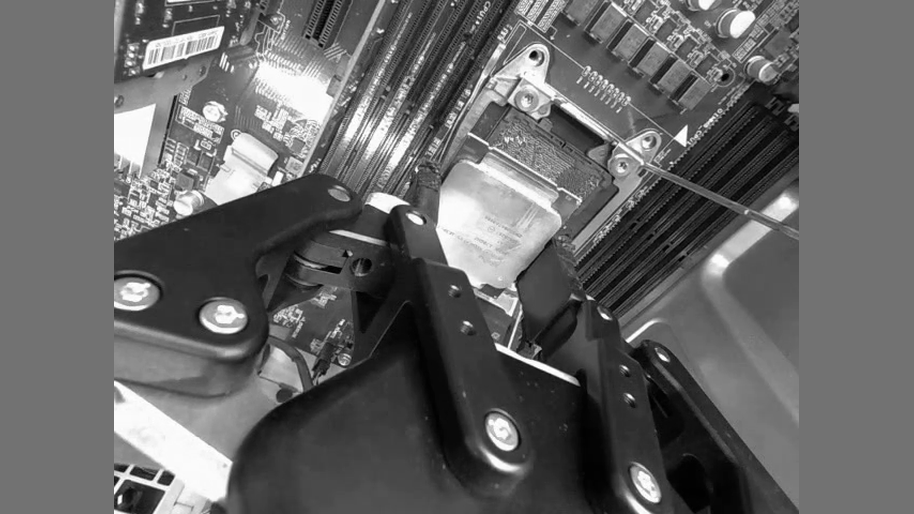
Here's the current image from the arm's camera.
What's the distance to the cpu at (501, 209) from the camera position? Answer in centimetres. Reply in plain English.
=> Depth: 14.1 cm.
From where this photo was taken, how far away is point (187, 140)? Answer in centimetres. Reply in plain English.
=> Point (187, 140) sits about 17.1 cm away.
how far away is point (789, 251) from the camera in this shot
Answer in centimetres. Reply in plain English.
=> Roughly 16.8 cm.
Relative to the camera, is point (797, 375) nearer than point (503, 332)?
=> Yep.
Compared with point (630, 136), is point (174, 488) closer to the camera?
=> Nope.
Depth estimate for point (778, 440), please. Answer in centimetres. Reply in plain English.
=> Close to 13.7 cm.
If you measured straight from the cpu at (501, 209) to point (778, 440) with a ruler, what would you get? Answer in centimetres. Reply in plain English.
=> That's roughly 11.7 cm.
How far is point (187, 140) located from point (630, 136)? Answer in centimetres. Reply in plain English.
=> 17.7 cm
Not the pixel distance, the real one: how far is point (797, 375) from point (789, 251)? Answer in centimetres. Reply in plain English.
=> About 5.2 cm apart.
